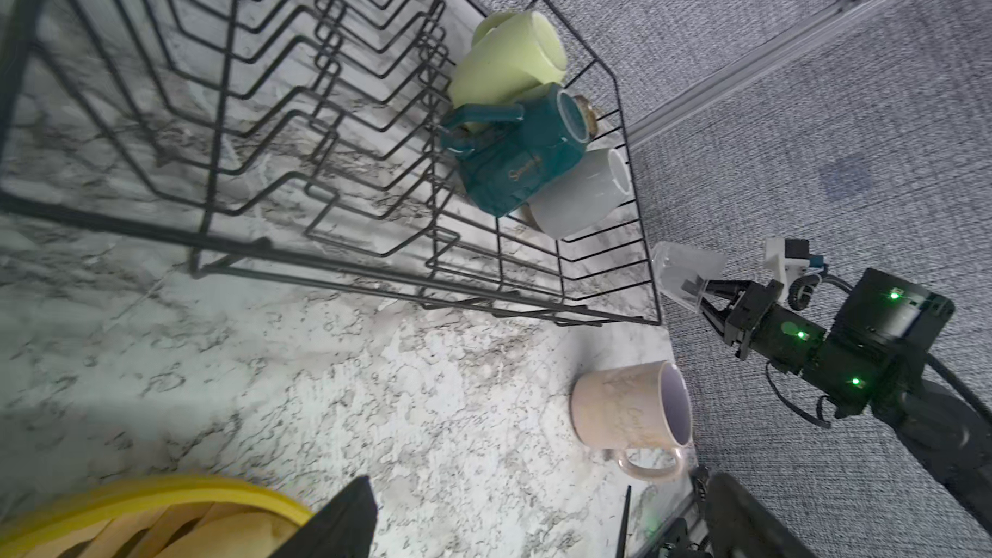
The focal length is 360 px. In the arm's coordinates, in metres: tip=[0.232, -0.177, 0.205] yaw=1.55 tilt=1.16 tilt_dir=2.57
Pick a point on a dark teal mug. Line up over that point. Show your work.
Dark teal mug: pixel (531, 142)
Where the gripper would land: (269, 485)
Gap right in the picture ≈ 0.095 m
Gap up in the picture ≈ 0.241 m
Picture right, in the arm's axes = (cos(yaw), sin(yaw)) = (cos(1.55), sin(1.55)) = (0.021, 1.000)
Picture up, in the arm's axes = (-sin(yaw), cos(yaw)) = (-1.000, 0.021)
Move = gap right × picture right + gap up × picture up = 0.095 × (0.021, 1.000) + 0.241 × (-1.000, 0.021) = (-0.239, 0.100) m
New position = tip + move = (0.232, -0.177) + (-0.239, 0.100) = (-0.007, -0.077) m
Length of the move = √((-0.239)² + 0.100²) = 0.259 m
Lined up already (within 0.02 m)? 0.259 ≥ 0.02, so no
